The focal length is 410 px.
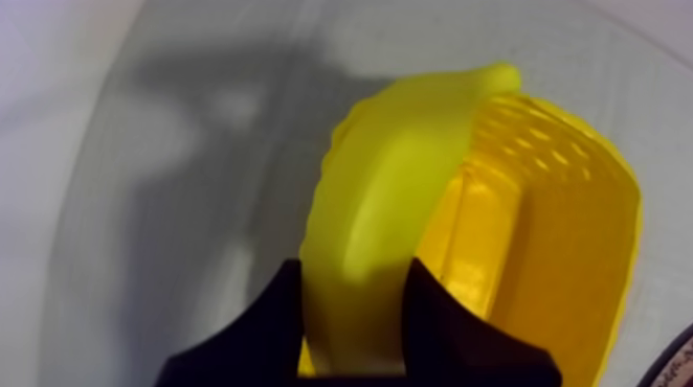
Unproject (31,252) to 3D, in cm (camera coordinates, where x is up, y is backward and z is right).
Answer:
(-5.9, -31.2, -31.5)

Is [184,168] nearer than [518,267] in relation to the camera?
No

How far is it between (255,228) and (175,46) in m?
0.183

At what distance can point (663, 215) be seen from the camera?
306 mm

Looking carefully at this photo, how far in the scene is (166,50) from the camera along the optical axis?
1.078ft

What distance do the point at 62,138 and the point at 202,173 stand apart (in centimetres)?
16.2

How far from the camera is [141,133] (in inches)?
12.75

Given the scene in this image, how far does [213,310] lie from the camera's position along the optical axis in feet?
1.023

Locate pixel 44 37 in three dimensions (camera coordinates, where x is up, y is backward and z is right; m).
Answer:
(0.139, -0.263, -0.266)

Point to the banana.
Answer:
[402,176]

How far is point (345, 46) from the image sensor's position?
1.059ft

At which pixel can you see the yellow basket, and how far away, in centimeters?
[559, 237], 25.7 centimeters

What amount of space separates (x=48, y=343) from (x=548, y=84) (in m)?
0.553

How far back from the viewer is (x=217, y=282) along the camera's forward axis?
1.028 ft

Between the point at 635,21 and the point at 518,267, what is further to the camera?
the point at 635,21

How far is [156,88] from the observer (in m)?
0.326

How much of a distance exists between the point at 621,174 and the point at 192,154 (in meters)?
0.320

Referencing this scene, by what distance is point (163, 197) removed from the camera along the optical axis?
319mm
